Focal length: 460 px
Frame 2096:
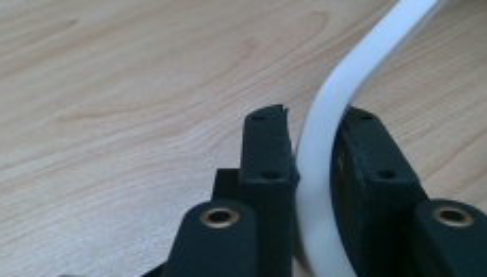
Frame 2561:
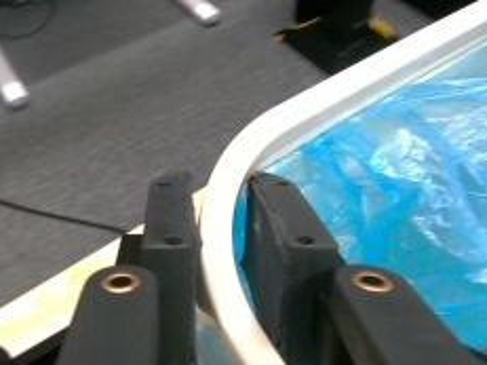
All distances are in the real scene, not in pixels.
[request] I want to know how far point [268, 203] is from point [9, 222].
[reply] approximately 120.7 cm
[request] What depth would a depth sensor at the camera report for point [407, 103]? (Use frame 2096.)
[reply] approximately 20.8 cm
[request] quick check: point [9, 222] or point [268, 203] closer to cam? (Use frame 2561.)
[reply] point [268, 203]
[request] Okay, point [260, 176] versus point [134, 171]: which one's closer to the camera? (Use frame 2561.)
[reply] point [260, 176]
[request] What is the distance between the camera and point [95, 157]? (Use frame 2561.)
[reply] approximately 126.7 cm
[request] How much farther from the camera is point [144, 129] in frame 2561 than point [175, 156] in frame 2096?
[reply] 113.8 cm
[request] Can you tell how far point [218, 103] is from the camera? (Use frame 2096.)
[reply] approximately 21.3 cm
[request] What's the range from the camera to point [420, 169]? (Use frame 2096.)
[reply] approximately 19.1 cm
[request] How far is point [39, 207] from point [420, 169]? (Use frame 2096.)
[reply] approximately 15.8 cm
